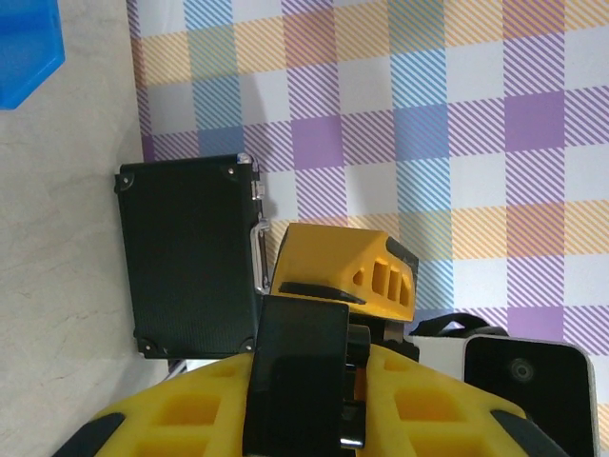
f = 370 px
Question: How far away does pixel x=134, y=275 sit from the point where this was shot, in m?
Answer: 0.557 metres

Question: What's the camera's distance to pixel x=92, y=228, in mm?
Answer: 506 millimetres

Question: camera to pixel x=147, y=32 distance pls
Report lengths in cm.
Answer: 67.5 centimetres

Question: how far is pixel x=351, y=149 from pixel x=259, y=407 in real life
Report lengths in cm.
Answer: 60.8 centimetres

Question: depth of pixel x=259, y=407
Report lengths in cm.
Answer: 7.3 centimetres

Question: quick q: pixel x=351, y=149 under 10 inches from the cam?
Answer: No

